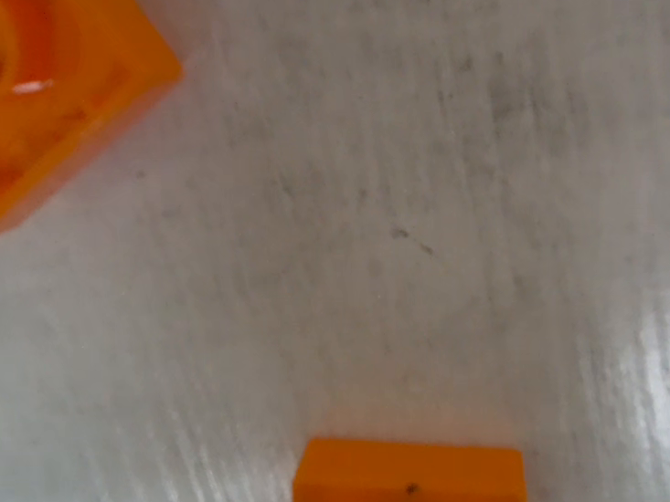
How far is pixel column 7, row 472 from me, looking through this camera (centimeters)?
10.8 centimeters
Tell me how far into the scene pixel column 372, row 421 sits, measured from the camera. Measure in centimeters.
9.4 centimeters
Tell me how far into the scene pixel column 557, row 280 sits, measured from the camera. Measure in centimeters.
8.3 centimeters
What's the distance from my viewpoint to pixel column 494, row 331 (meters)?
0.087 meters
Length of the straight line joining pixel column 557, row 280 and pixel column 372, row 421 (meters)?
0.034 meters
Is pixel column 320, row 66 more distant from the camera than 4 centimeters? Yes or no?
Yes
